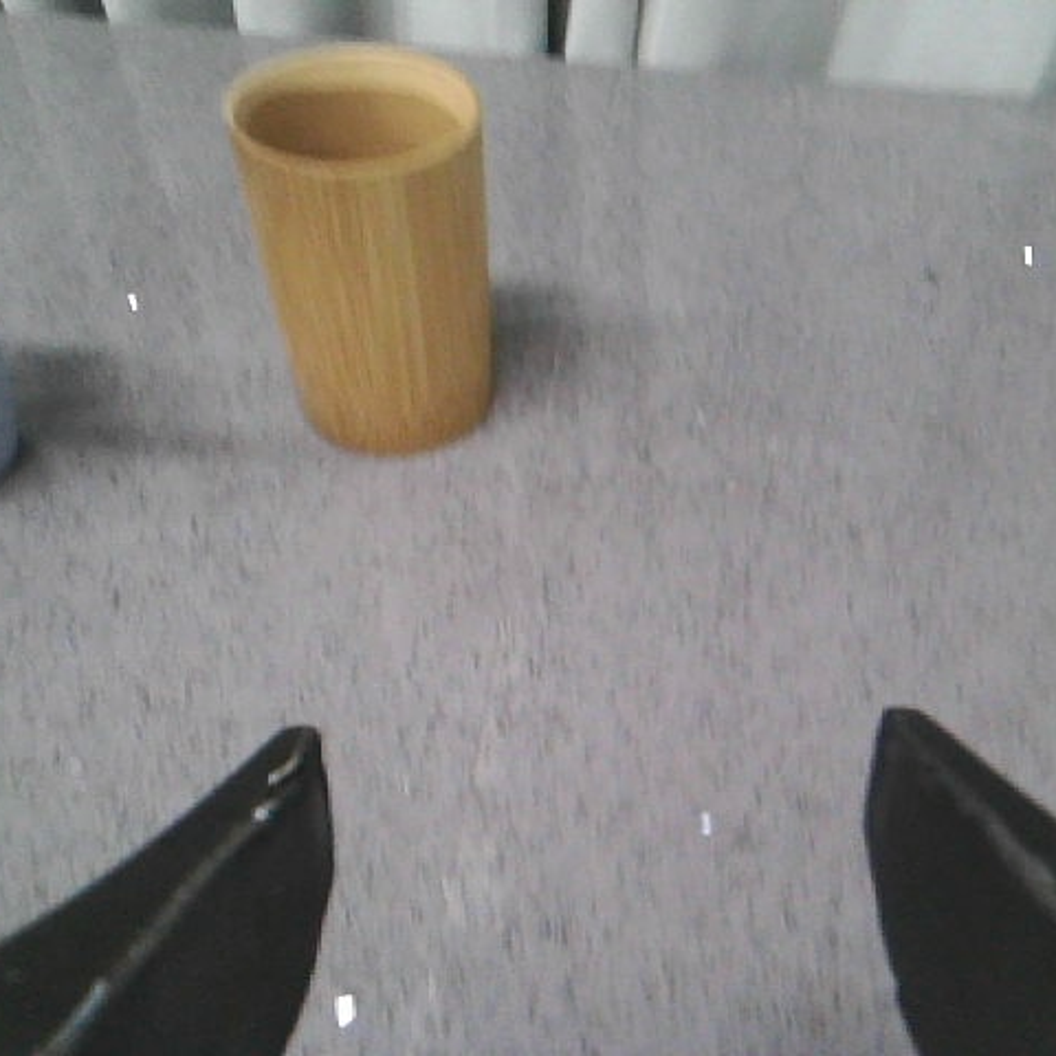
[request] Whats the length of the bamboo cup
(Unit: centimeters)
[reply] 14.4 cm
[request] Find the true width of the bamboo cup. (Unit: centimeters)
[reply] 7.5 cm
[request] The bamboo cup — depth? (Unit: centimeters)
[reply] 38.2 cm
